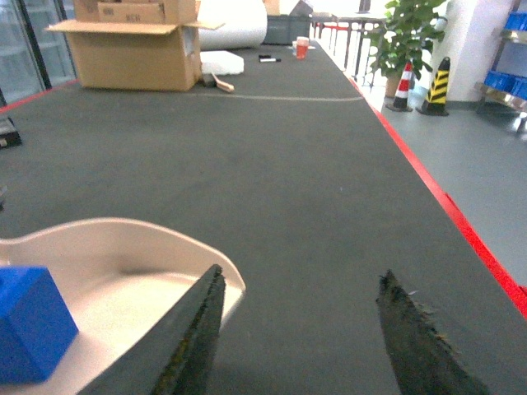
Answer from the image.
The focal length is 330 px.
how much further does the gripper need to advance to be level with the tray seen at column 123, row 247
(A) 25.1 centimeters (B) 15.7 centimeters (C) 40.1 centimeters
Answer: (B)
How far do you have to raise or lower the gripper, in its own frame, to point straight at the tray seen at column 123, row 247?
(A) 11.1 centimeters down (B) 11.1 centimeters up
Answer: (A)
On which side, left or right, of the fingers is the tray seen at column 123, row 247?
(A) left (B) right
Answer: (A)
